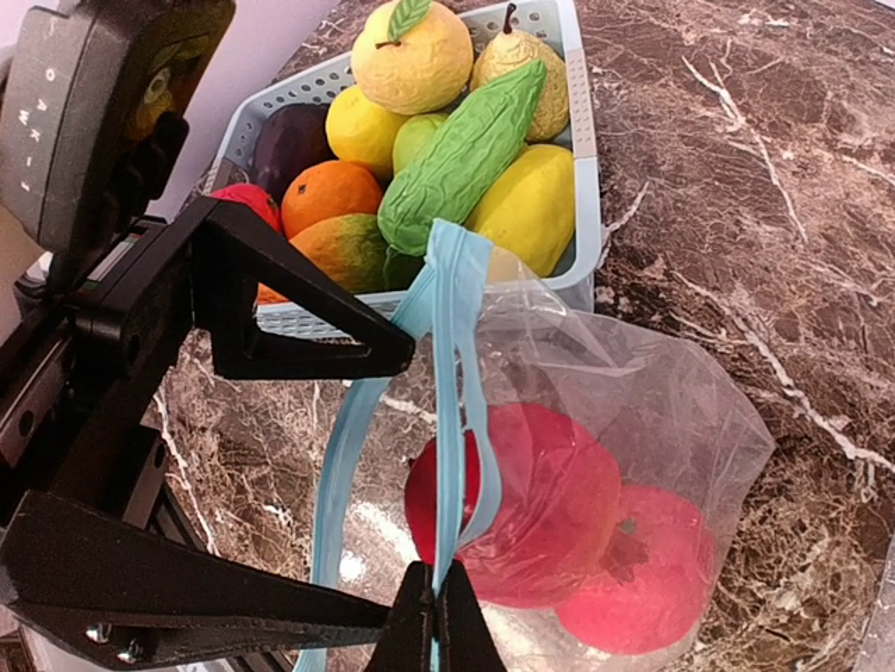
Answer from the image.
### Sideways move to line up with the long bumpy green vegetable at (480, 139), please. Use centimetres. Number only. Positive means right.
+2.2

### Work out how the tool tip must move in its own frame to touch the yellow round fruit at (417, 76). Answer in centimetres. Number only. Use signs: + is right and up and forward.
-1.1, +11.5, +22.5

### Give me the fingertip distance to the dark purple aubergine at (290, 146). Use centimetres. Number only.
33.2

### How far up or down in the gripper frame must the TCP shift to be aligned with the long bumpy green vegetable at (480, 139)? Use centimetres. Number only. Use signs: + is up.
+7.9

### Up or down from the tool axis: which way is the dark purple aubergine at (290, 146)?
up

